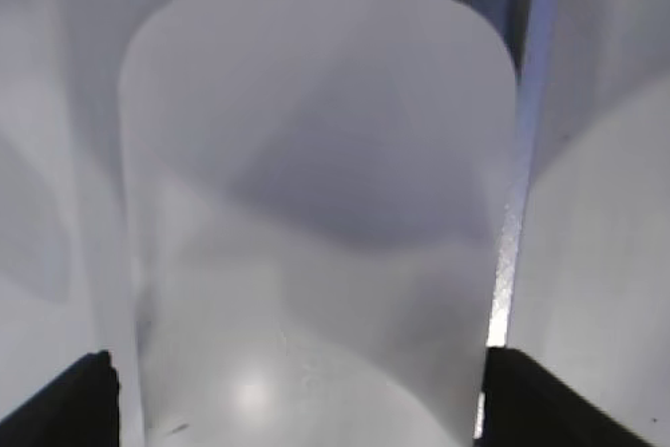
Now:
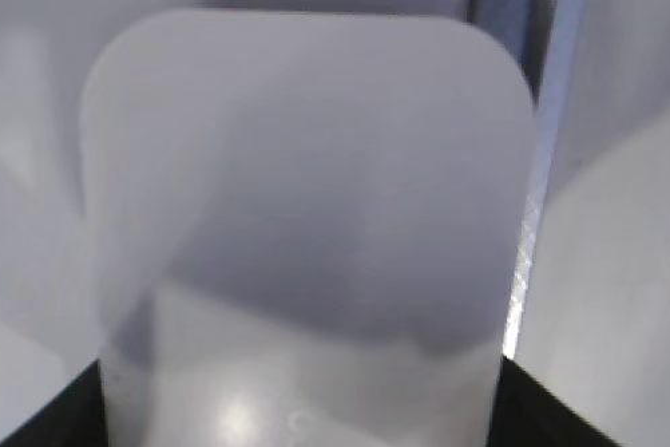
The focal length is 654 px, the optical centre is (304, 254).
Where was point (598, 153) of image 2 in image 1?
[580, 130]
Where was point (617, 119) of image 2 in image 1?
[596, 97]
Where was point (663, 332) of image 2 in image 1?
[651, 306]
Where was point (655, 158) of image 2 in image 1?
[635, 134]
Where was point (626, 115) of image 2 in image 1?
[605, 93]
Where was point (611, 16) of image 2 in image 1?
out of view
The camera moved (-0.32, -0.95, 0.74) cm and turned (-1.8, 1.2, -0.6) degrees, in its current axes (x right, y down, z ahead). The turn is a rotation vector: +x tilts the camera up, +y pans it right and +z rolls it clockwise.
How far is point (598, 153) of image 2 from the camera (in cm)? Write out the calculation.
In image 1: (580, 130)
Lens distortion: small
Without the rotation = (580, 130) rotated by (1.8, -1.2, 0.6) degrees = (567, 113)
Disparity in y = 113 - 153 = -40 px
Pixels from centre = 113 - 254 = -141 px
Depth = (focal length · move down - pixels from centre · move ahead) / disparity = (654 · (-0.95) - (-141) · 0.74) / (-40) = (-621.3 - (-104.34)) / (-40) = -516.96 / (-40) = 12.9 cm
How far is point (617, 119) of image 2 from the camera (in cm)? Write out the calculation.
In image 1: (596, 97)
Lens distortion: small
Without the rotation = (596, 97) rotated by (1.8, -1.2, 0.6) degrees = (584, 80)
Disparity in y = 80 - 119 = -39 px
Pixels from centre = 80 - 254 = -174 px
Depth = (focal length · move down - pixels from centre · move ahead) / disparity = (654 · (-0.95) - (-174) · 0.74) / (-39) = (-621.3 - (-128.76)) / (-39) = -492.54 / (-39) = 12.6 cm
